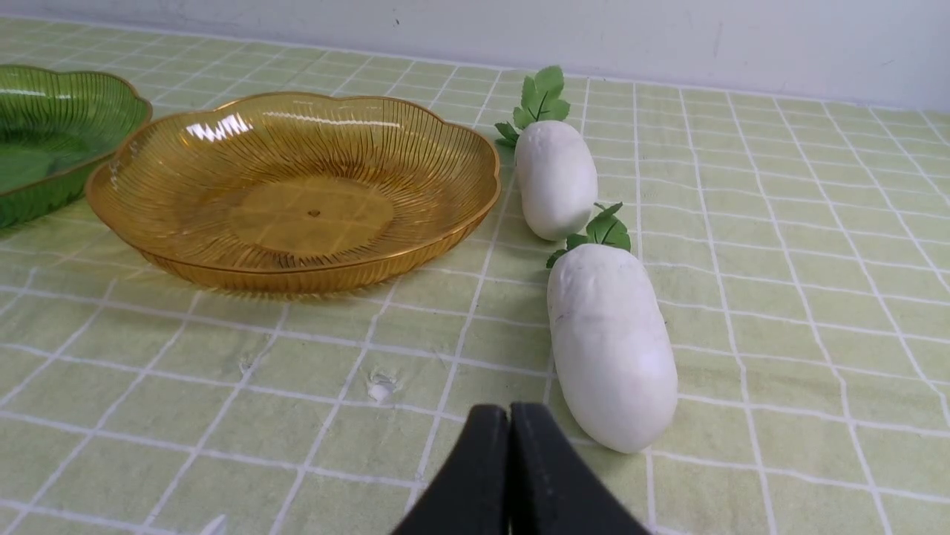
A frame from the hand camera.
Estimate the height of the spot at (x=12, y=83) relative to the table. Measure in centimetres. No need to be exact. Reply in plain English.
Its height is 3 cm.
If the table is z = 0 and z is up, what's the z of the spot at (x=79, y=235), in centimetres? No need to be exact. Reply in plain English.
It's 0 cm up.
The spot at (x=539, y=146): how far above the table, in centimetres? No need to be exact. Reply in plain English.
It's 5 cm up.
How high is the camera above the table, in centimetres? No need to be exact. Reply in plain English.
The camera is at 24 cm.
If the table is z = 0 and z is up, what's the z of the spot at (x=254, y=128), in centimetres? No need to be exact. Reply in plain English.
It's 3 cm up.
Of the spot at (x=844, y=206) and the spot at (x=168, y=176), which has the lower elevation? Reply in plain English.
It's the spot at (x=844, y=206).
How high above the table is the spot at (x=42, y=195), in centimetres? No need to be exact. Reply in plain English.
Its height is 3 cm.
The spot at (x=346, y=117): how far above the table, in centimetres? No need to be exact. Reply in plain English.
It's 4 cm up.
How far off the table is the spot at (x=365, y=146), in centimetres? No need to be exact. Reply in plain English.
It's 2 cm up.
